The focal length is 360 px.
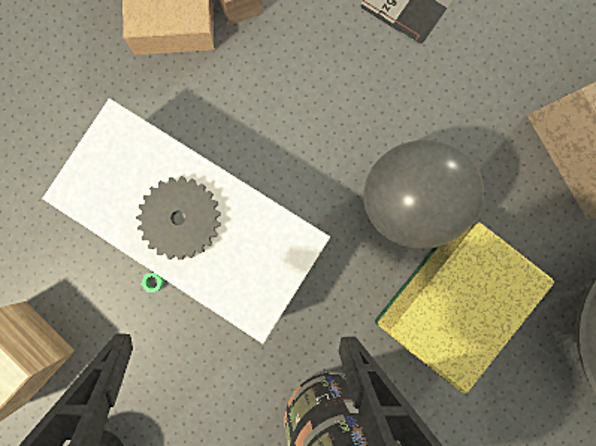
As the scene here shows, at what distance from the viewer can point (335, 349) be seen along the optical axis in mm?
259

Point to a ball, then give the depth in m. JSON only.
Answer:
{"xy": [423, 194], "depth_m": 0.205}

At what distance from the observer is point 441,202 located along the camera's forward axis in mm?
204

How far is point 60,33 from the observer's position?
251 mm

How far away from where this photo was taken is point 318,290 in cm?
26.0

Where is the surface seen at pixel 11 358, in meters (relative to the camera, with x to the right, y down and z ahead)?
(-0.165, 0.078, 0.188)

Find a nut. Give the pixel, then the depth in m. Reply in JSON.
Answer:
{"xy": [147, 285], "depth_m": 0.243}

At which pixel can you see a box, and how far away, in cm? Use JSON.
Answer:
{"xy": [242, 246], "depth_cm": 20.6}

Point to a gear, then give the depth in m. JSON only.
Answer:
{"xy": [163, 215], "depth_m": 0.195}

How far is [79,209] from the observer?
197 millimetres

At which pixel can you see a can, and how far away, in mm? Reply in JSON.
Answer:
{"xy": [327, 436], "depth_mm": 178}

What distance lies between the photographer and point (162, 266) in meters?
0.200

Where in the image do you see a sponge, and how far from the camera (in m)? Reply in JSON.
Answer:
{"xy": [465, 305], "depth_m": 0.235}

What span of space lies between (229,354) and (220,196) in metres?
0.117

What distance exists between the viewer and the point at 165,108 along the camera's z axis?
256mm

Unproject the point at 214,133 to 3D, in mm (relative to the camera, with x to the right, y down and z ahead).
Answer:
(-62, -65, 259)

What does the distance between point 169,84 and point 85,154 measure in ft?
0.297

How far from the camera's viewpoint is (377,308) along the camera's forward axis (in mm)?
264
